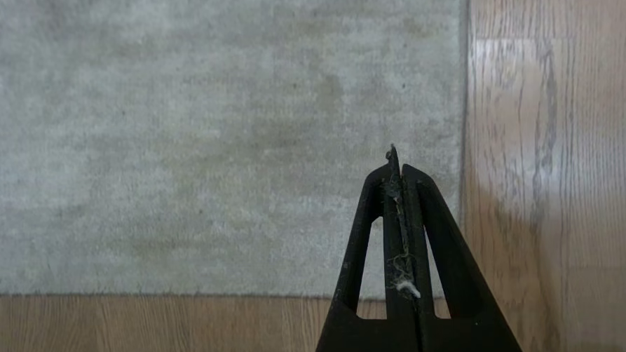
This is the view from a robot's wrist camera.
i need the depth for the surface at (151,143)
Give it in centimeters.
61.5 centimeters

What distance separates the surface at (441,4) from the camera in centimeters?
56.7 centimeters

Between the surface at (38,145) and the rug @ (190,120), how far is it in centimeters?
21.0 centimeters

